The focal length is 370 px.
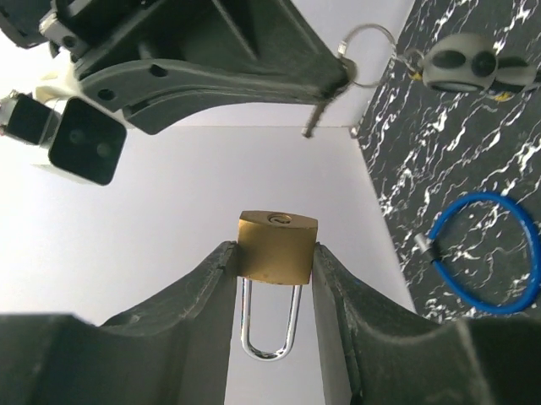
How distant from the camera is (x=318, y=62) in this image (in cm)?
13.4

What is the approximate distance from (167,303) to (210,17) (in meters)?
0.13

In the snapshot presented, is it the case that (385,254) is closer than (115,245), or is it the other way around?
(115,245)

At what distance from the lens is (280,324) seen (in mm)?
713

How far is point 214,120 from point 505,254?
0.73 metres

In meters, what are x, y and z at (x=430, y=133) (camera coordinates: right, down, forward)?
(0.291, -0.125, 0.655)

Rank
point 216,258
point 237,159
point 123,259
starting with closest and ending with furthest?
1. point 216,258
2. point 123,259
3. point 237,159

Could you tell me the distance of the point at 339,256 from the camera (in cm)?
81.0

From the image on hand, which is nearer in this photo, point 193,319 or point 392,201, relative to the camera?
point 193,319

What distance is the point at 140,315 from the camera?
75 millimetres

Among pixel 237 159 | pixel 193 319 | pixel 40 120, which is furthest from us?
pixel 237 159

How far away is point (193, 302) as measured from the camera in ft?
0.28

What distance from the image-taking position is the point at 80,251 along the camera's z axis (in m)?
0.75

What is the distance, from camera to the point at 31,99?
0.633 feet

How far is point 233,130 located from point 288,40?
852 mm

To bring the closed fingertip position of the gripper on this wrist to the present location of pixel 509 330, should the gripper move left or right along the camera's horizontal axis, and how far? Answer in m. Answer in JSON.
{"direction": "right", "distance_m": 0.020}

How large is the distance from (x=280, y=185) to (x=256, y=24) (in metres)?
0.75

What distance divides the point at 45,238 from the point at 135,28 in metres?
0.73

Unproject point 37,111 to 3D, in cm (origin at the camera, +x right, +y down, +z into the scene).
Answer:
(-12.2, -4.8, 19.4)

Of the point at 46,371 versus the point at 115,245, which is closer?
the point at 46,371

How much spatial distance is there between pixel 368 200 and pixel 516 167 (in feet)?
1.46

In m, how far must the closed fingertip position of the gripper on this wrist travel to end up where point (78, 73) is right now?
0.12

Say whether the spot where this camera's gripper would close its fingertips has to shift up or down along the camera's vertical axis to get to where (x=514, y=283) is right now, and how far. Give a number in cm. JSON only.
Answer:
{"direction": "down", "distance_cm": 9.1}

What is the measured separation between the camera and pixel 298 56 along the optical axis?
0.453ft

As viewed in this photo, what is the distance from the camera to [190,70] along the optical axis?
154mm

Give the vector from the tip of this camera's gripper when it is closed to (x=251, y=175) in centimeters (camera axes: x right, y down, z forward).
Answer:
(-4.8, -8.6, 75.4)

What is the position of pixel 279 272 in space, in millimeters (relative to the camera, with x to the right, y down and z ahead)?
(3, 27, 139)
